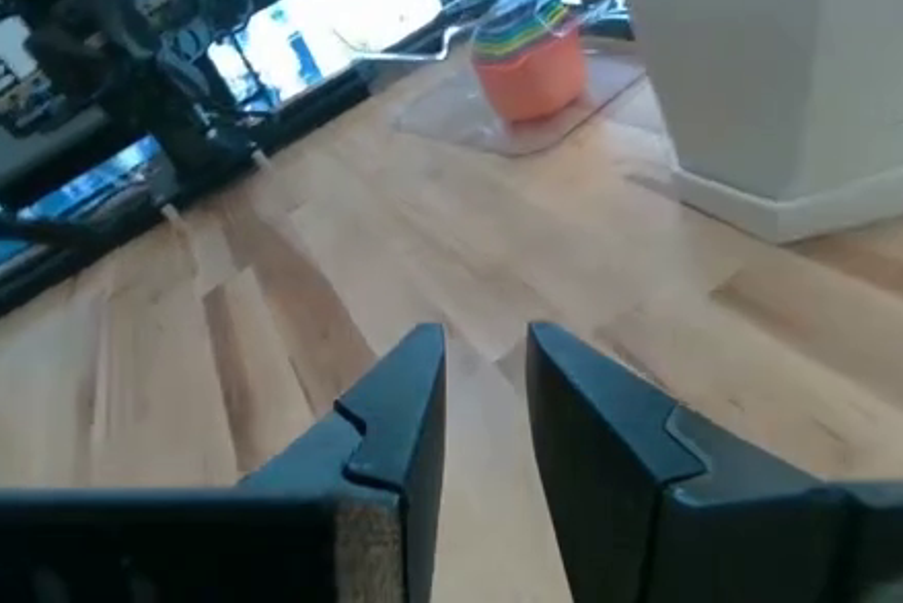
the orange cup depth along approach from the gripper tips:
40.3 cm.
the orange cup sideways distance from gripper:
Right 6.4 cm.
